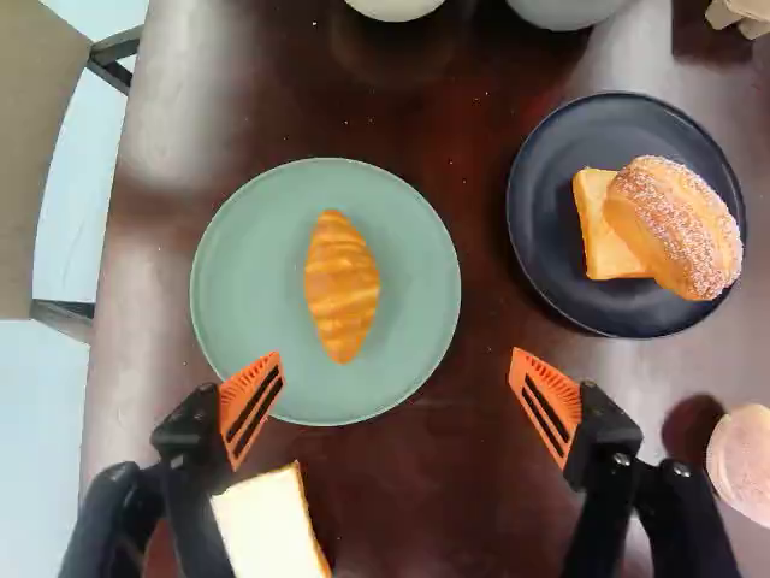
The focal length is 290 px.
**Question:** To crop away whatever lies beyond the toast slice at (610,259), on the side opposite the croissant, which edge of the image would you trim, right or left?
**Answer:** right

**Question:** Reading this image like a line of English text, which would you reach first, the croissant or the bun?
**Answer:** the croissant

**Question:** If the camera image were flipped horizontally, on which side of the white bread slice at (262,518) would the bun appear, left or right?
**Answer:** left

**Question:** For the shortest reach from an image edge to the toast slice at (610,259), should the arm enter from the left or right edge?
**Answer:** right

